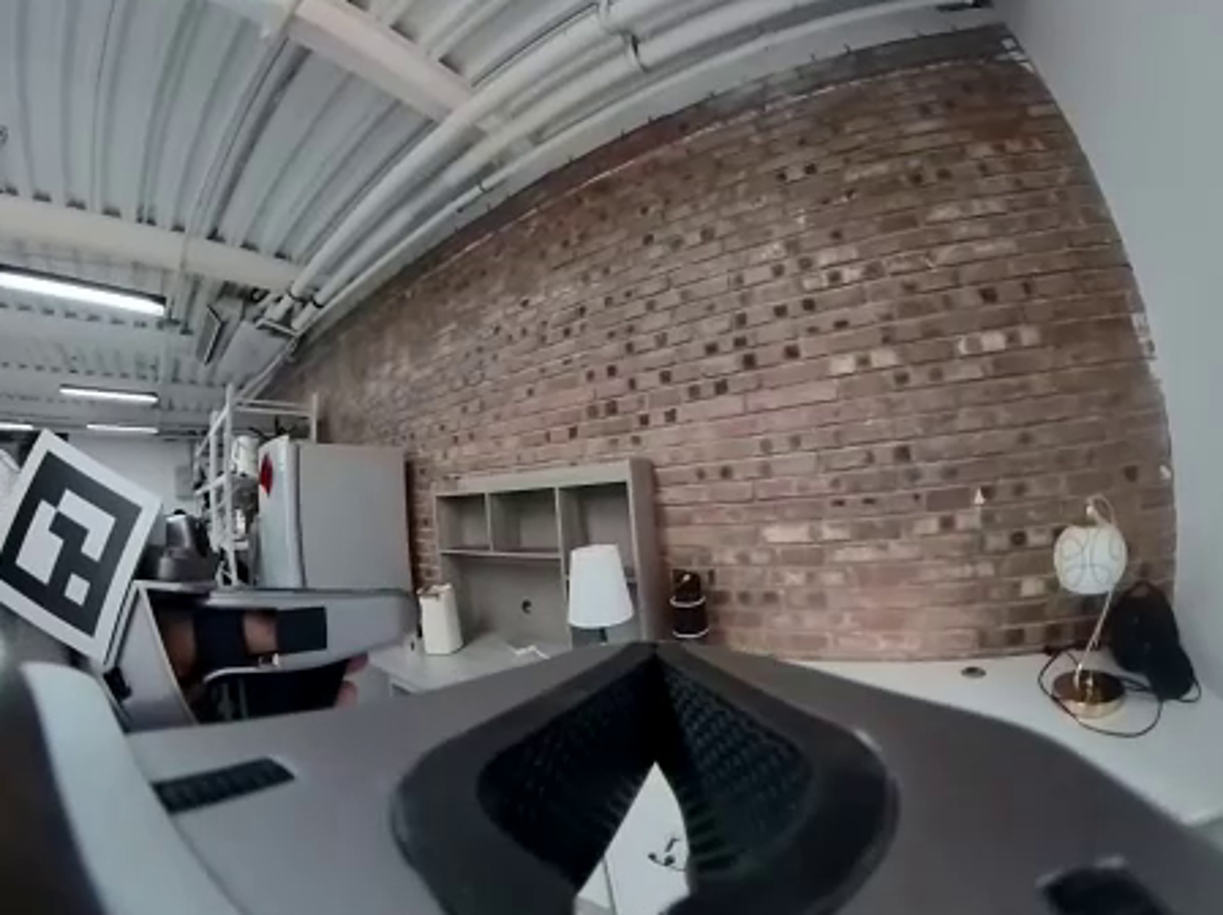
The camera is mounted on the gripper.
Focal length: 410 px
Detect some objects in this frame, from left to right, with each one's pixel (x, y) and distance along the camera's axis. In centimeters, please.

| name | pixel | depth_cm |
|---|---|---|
| white refrigerator | [328, 516] | 140.3 |
| white table lamp | [597, 595] | 92.1 |
| black cylindrical object | [687, 597] | 102.1 |

